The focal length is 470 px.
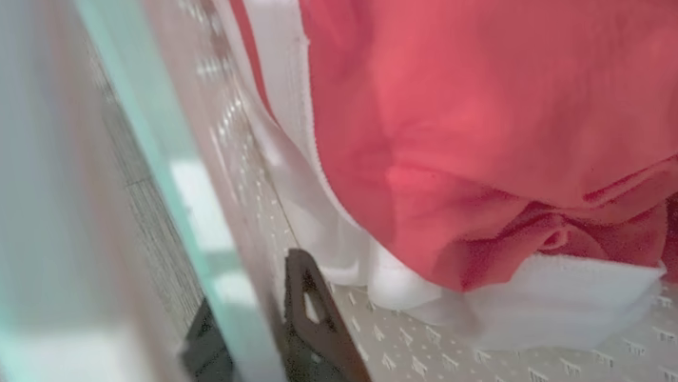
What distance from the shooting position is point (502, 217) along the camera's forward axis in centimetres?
19.3

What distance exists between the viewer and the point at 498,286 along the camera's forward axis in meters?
0.207

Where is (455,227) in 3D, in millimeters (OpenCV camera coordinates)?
(45, 14, 189)

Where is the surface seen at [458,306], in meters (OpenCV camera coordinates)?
(0.053, 0.051, 0.212)

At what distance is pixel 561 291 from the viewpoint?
212 mm

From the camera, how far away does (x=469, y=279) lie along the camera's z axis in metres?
0.201

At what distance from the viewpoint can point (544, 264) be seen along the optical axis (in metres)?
0.208

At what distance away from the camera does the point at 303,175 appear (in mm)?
181

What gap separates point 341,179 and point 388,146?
0.021 metres

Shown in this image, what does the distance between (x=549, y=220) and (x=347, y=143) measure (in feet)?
0.316

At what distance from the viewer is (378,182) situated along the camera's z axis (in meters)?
0.175

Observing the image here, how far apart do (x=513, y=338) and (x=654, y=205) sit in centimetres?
8.3

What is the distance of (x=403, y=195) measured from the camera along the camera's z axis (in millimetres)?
180

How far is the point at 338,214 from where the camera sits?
0.187 m

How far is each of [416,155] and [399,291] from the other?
0.204ft

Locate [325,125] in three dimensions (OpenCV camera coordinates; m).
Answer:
(-0.005, -0.022, 0.160)
